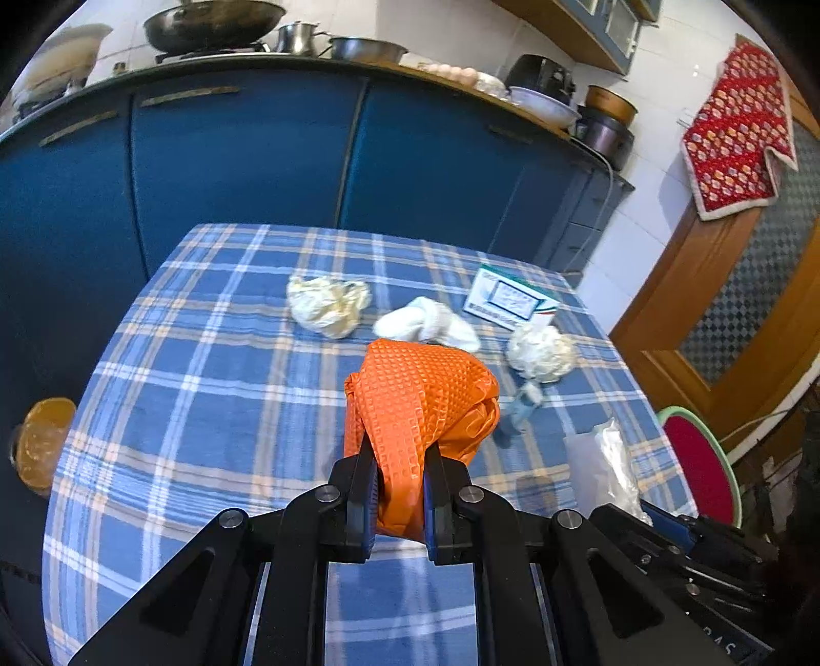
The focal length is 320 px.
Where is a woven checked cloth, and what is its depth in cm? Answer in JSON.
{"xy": [211, 406], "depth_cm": 18.4}
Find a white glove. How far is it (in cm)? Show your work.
Location: (425, 320)
Endpoints: (386, 314), (473, 329)
Span in pixels = sqrt((473 - 386)^2 + (329 - 314)^2) = 88 px
True span: about 7.1 cm
Distance from the camera = focal length * true span / span in pixels = 320 * 7.1 / 88 = 25.8 cm
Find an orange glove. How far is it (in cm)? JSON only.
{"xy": [414, 396], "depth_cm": 10.4}
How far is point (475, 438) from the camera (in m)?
0.12
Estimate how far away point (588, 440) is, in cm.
14.1
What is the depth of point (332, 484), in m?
0.08
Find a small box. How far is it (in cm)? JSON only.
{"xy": [502, 299], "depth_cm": 30.3}
